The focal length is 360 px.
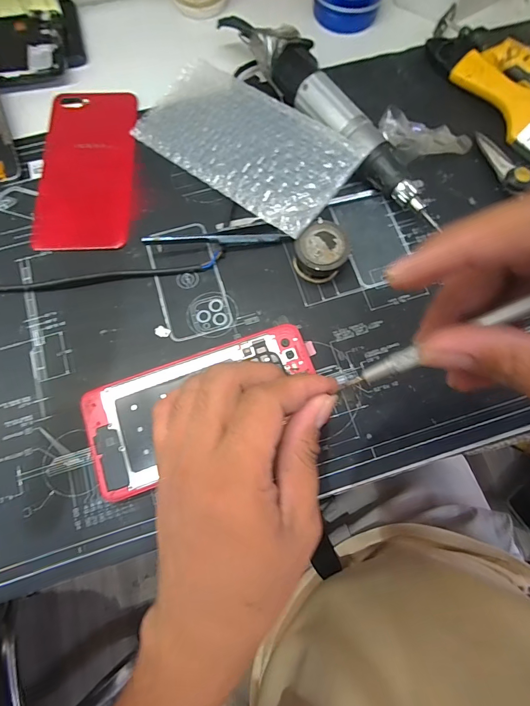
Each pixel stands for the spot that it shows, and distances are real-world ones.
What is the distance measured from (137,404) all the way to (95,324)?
7.0cm

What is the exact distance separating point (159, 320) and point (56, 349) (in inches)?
2.93

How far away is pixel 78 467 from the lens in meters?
0.238

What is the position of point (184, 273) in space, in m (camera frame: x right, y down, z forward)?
(-0.060, -0.059, 0.274)

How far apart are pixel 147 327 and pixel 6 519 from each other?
0.149 meters

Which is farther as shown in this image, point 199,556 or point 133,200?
point 133,200

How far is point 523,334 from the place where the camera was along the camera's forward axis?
0.428 feet

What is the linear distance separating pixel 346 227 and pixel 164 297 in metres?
0.151

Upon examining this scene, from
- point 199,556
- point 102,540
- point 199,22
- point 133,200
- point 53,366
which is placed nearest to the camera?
point 199,556

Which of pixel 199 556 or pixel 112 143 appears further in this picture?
pixel 112 143

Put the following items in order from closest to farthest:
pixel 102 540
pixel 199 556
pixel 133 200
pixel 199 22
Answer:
1. pixel 199 556
2. pixel 102 540
3. pixel 133 200
4. pixel 199 22

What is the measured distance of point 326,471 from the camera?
23.7 cm

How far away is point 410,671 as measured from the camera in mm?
238

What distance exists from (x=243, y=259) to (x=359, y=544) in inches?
13.39

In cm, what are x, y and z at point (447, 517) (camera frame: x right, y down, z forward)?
(22.4, 20.3, 44.9)

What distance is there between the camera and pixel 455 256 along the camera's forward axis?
0.117 meters

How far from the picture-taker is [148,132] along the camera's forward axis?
0.298 m

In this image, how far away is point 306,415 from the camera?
7.13 inches

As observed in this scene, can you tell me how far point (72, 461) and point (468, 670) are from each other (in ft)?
0.920

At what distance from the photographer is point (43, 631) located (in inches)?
34.91

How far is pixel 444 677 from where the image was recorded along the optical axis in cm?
22.5

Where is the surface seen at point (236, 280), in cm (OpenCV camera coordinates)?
(-2.1, -5.4, 27.4)

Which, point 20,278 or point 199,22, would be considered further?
point 199,22
